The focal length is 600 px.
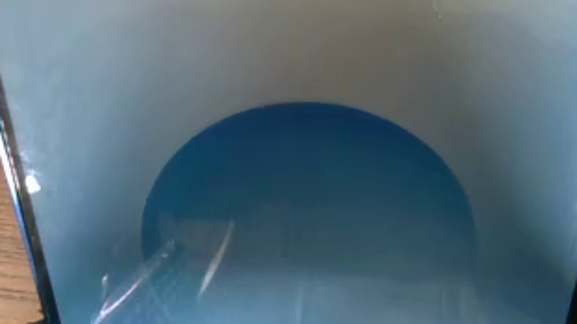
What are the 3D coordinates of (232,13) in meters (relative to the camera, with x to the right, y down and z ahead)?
(-0.006, -0.017, 0.067)

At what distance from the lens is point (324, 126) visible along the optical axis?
2.86 inches

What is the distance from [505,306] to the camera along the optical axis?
82 millimetres

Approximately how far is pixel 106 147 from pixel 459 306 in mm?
52

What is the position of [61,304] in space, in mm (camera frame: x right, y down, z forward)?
(-32, 20, 88)

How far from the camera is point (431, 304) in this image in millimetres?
83

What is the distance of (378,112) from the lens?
7.1 cm

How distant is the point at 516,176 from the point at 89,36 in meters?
0.054

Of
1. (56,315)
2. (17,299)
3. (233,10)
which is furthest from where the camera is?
(17,299)

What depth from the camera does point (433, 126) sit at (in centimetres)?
7.1

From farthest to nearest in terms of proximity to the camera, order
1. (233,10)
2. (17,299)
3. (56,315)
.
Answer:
1. (17,299)
2. (56,315)
3. (233,10)

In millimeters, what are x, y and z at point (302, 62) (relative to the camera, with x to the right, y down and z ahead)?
(2, -12, 69)

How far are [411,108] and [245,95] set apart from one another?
20 millimetres

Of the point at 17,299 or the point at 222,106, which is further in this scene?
the point at 17,299

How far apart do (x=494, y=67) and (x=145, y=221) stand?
48mm

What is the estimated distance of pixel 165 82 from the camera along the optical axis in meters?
0.072

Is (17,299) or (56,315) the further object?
(17,299)

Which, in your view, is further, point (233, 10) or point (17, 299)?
point (17, 299)

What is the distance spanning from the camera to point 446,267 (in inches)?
3.15

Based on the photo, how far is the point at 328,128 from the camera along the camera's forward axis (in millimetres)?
73

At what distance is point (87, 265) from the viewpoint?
0.277 feet

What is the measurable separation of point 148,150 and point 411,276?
3.8 cm

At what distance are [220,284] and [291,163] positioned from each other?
0.069 ft
